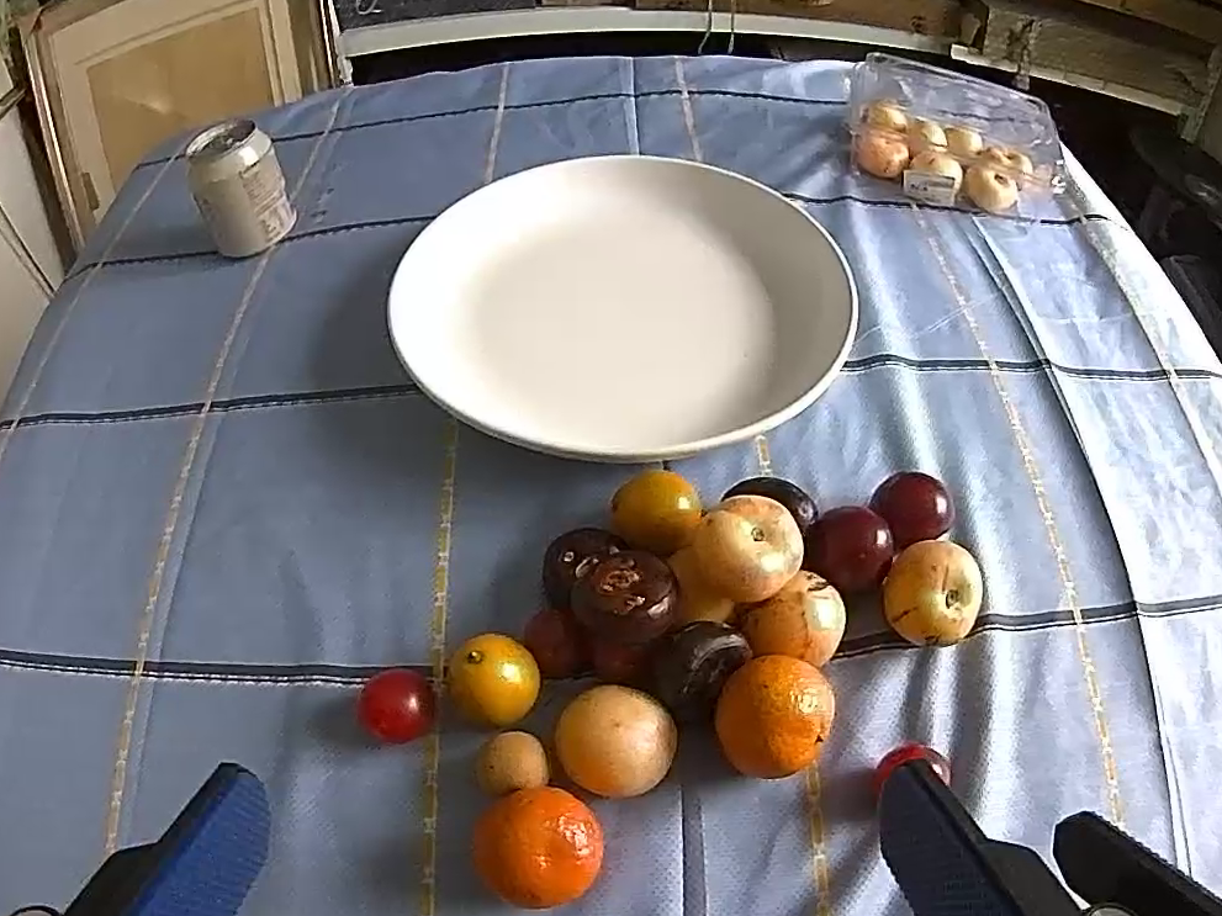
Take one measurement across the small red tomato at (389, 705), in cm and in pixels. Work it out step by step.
Real size ≈ 3.3 cm
Edge pixels: (356, 705), (437, 705)
Size in the image = 437 − 356 = 81 px
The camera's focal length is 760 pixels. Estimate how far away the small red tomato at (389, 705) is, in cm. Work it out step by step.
Distance = focal length × real size / size in the image = 760 × 3.3 / 81 = 31.0 cm
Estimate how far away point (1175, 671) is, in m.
0.29
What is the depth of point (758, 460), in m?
0.37
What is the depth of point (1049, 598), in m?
0.32
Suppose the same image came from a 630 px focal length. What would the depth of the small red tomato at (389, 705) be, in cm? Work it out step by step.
Distance = focal length × real size / size in the image = 630 × 3.3 / 81 = 25.7 cm
